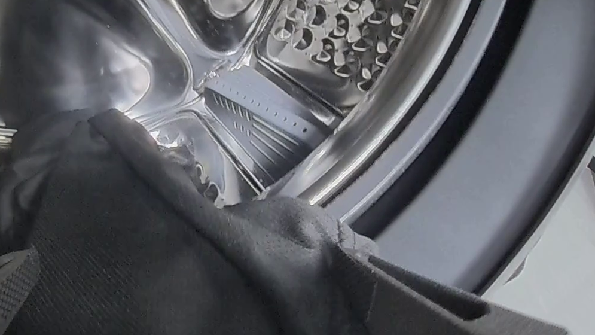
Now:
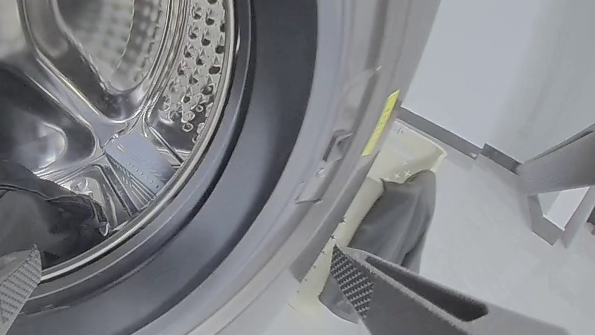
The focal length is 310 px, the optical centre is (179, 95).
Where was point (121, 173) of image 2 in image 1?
[234, 123]
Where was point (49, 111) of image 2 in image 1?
[131, 33]
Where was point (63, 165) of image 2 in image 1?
[145, 110]
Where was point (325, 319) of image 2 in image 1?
hidden
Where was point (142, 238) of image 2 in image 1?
[339, 201]
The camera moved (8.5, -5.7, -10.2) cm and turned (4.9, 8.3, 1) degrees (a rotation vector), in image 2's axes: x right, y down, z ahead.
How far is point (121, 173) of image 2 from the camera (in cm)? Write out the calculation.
In image 1: (234, 123)
Lens distortion: small
Without the rotation = (234, 123) rotated by (-4.9, -8.3, -1) degrees = (190, 149)
Shift in x = 190 - 121 = 69 px
Pixels from centre = 190 - 179 = 11 px
Depth = (focal length * move right - pixels from centre * move ahead) / shift = (310 * 8.5 - 11 * (-10.2)) / 69 = (2635 - (-112.2)) / 69 = 2747.2 / 69 = 39.8 cm
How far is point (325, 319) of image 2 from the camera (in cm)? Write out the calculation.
In image 1: hidden, so can't triangulate
Estimated depth ≈ 53.2 cm
